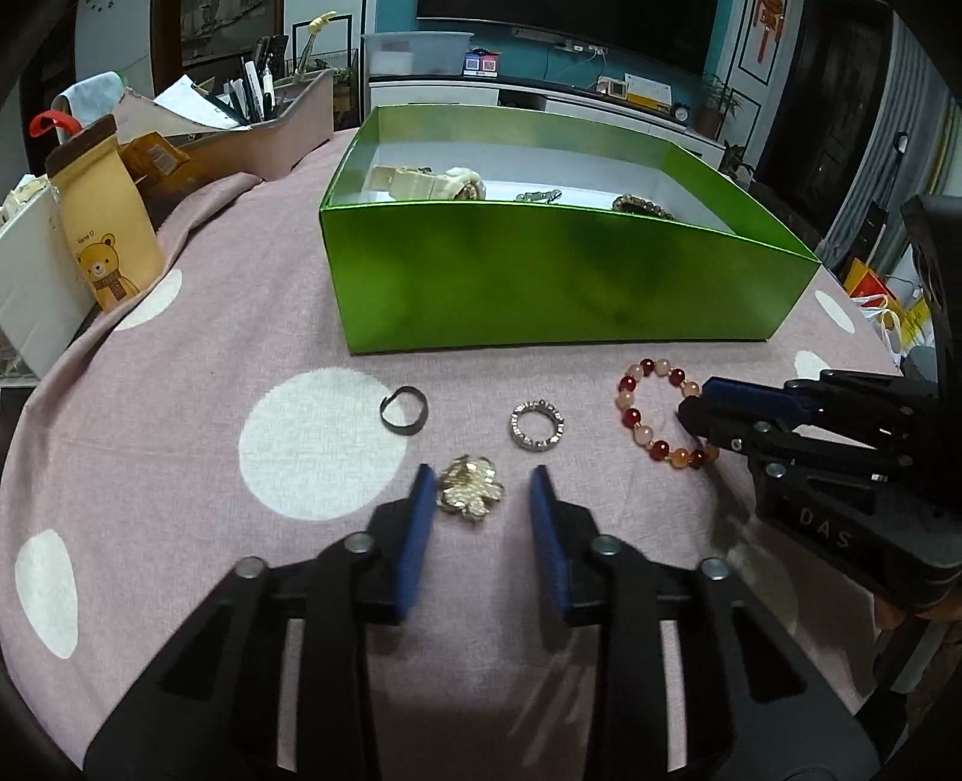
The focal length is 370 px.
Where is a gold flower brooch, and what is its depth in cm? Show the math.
Position in the image: (469, 493)
Edge pixels: (439, 474), (501, 497)
Span in the image = sqrt((501 - 439)**2 + (497 - 474)**2) = 66 px
True span ~ 2.3 cm
Depth = focal length * true span / span in the image = 370 * 2.3 / 66 = 12.9 cm
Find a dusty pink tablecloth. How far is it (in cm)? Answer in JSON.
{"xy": [242, 337], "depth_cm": 16.3}
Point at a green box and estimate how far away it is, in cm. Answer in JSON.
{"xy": [566, 271], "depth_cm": 14.1}
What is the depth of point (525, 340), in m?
0.172
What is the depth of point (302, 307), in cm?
17.9
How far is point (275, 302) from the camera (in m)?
0.180
